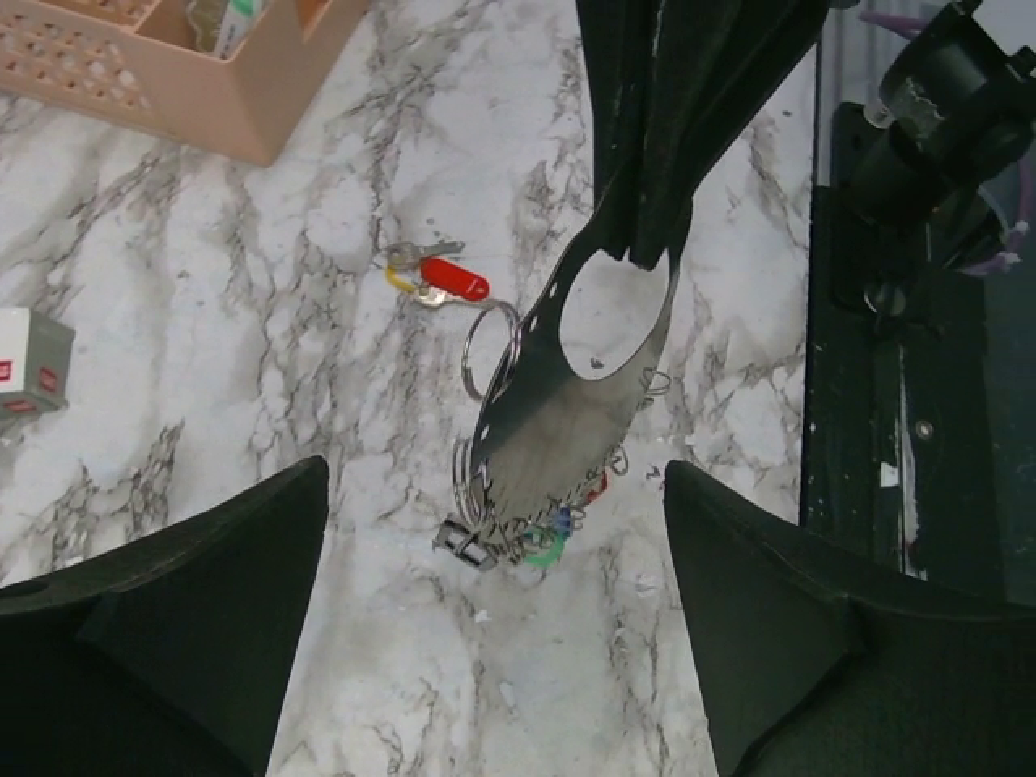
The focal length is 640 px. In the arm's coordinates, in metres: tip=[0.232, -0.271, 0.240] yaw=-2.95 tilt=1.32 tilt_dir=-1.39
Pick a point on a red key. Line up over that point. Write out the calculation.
Red key: at (447, 275)
Going straight down, the gripper lands at: (494, 476)
Gap right in the image: about -0.030 m
Gap up in the image: about 0.207 m
Image right, in the arm's axes = (cos(yaw), sin(yaw)) = (cos(-2.95), sin(-2.95)) = (-0.982, -0.190)
Image up, in the arm's axes = (-sin(yaw), cos(yaw)) = (0.190, -0.982)
Move = gap right * image right + gap up * image up = -0.030 * (-0.982, -0.190) + 0.207 * (0.190, -0.982) = (0.069, -0.198) m
Goal = tip + move = (0.232, -0.271) + (0.069, -0.198) = (0.301, -0.469) m
Length of the move = sqrt(0.069^2 + (-0.198)^2) = 0.210 m
Lined up before the move (within 0.02 m)? 0.210 >= 0.02, so no
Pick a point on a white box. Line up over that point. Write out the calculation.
White box: at (34, 340)
Going straight down, the gripper lands at: (494, 476)
Gap right in the image: about -0.259 m
Gap up in the image: about 0.134 m
Image right, in the arm's axes = (cos(yaw), sin(yaw)) = (cos(-2.95), sin(-2.95)) = (-0.982, -0.190)
Image up, in the arm's axes = (-sin(yaw), cos(yaw)) = (0.190, -0.982)
Move = gap right * image right + gap up * image up = -0.259 * (-0.982, -0.190) + 0.134 * (0.190, -0.982) = (0.280, -0.082) m
Goal = tip + move = (0.232, -0.271) + (0.280, -0.082) = (0.512, -0.353) m
Length of the move = sqrt(0.280^2 + (-0.082)^2) = 0.292 m
Lined up before the move (within 0.02 m)? 0.292 >= 0.02, so no
